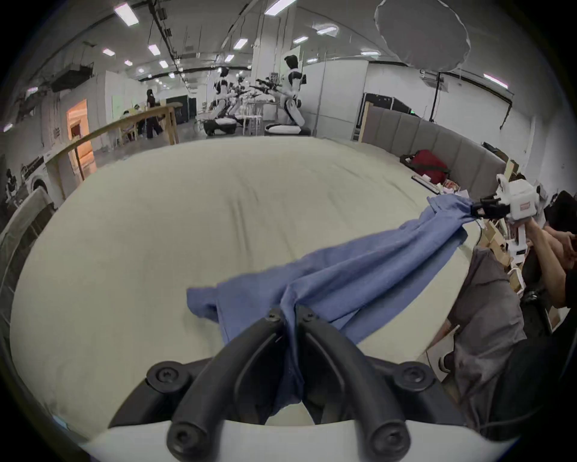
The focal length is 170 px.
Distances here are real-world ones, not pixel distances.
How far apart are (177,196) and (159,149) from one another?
2.242 feet

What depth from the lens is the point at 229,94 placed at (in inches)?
102.05

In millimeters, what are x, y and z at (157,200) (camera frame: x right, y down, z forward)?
(-294, -69, 307)

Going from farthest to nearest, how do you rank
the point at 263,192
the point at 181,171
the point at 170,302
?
the point at 181,171 > the point at 263,192 > the point at 170,302

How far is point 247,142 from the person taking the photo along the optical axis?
76.9 cm

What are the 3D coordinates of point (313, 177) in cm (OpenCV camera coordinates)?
(6.9, -15.2, 46.0)

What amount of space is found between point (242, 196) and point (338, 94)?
328.3 cm

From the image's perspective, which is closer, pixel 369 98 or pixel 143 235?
pixel 143 235

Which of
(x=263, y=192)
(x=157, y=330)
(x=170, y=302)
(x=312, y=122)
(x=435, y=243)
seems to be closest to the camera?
(x=157, y=330)

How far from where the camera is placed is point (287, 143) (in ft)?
2.673

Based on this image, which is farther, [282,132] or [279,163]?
[282,132]

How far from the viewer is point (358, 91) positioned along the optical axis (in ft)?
6.666

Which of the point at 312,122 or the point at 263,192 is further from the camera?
the point at 312,122

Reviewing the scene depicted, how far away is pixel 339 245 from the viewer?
0.247 meters

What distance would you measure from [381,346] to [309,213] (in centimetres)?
24.5

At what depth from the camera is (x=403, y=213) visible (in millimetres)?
371

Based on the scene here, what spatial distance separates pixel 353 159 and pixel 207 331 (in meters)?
0.815

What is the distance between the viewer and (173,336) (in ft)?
0.413

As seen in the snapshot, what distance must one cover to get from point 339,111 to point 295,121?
0.934m

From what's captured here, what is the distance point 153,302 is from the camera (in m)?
0.147

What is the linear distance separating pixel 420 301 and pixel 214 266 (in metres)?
0.281

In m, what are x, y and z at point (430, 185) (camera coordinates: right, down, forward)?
(0.709, -0.231, 0.645)

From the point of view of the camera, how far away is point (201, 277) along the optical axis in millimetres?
186
